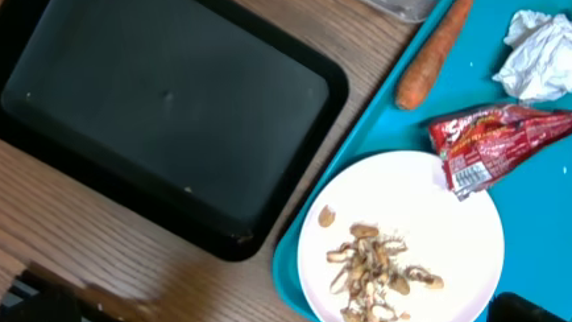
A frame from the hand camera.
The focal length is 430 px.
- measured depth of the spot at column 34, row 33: 14.1 in
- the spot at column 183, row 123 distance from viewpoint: 14.7 in
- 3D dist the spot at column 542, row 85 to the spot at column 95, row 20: 14.9 in
